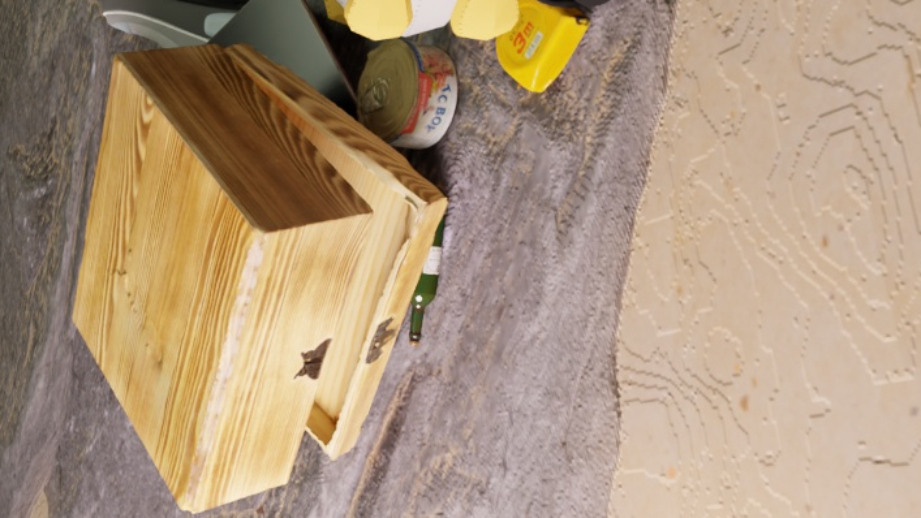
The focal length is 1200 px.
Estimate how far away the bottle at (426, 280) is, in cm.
91.7
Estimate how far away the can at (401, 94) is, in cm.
95.3
